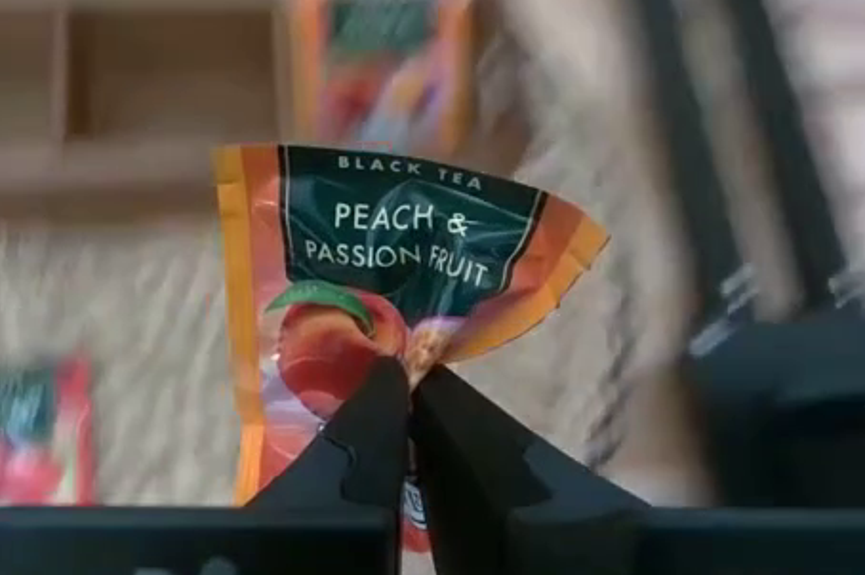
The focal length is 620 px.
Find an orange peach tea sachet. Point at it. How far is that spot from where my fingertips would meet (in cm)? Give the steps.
Where the fingertips would meet: at (409, 379), depth ≈ 10.9 cm
Orange peach tea sachet: at (404, 257), depth ≈ 10.8 cm
Forward = object depth - fingertip depth = 10.8 - 10.9 = -0.1 cm
Right of the fingertips ≈ -0.1 cm
Down from the fingertips ≈ -2.1 cm
Straight-line distance = √(forward² + right² + down²) = √((-0.1)² + (-0.1)² + (-2.1)²) = 2.1 cm
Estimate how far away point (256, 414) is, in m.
0.11
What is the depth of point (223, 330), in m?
0.24
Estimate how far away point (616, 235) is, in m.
0.28
